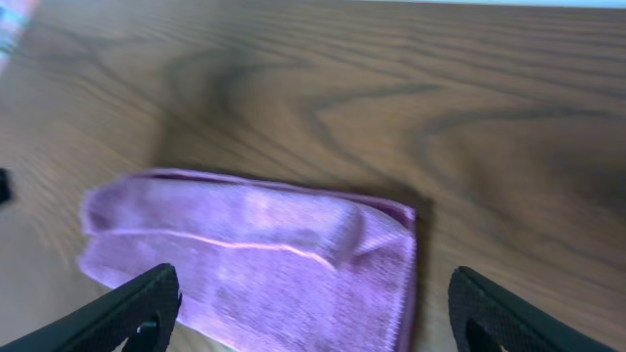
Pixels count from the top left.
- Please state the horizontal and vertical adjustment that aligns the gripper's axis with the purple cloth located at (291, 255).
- The alignment correction needed for the purple cloth located at (291, 255) in the tool frame is 1.4 cm left and 7.8 cm down.
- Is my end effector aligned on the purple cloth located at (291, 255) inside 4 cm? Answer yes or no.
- No.
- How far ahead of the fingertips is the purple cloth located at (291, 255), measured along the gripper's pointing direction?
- In the pointing direction, the distance still to close between the jaws and the purple cloth located at (291, 255) is 11.3 cm.
